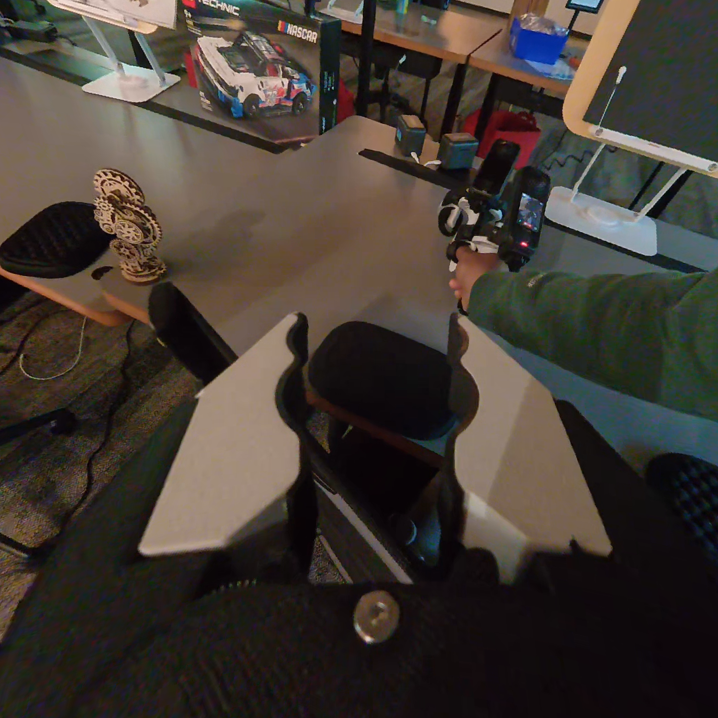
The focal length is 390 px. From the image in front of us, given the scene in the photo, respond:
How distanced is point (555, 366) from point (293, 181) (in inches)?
22.25

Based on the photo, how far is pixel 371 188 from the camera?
2.432 feet

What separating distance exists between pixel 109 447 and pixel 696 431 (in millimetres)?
1399

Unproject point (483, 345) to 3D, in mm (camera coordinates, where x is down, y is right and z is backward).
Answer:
(-4, 38, -112)

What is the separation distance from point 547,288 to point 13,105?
4.071 feet

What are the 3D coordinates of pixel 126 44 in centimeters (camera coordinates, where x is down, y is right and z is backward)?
(-241.9, -176.2, -301.9)

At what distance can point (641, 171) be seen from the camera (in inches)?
110.97

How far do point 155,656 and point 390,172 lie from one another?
86.5cm

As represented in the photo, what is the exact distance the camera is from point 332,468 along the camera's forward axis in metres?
0.29

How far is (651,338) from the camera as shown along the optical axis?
29.2 cm

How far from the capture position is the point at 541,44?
162.1 cm

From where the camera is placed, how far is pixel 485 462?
0.08 m

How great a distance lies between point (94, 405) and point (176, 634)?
1487 millimetres

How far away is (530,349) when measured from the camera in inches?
15.81

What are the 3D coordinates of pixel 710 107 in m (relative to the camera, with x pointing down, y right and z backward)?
(-0.399, 0.558, -0.570)

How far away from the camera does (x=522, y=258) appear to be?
458 millimetres

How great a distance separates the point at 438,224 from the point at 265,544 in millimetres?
656

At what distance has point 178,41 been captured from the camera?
130.46 inches
